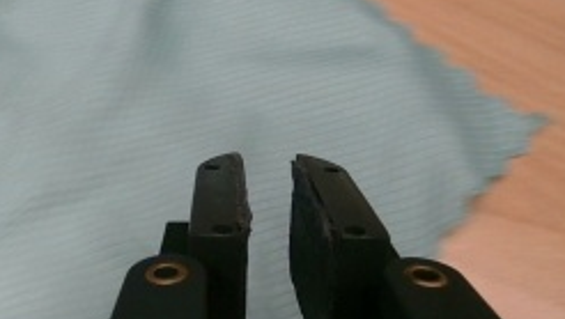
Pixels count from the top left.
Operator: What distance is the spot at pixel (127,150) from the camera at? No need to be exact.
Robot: around 6 inches
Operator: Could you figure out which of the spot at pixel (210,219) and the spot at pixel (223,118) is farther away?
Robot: the spot at pixel (223,118)
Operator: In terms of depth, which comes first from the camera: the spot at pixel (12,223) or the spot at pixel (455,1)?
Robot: the spot at pixel (12,223)
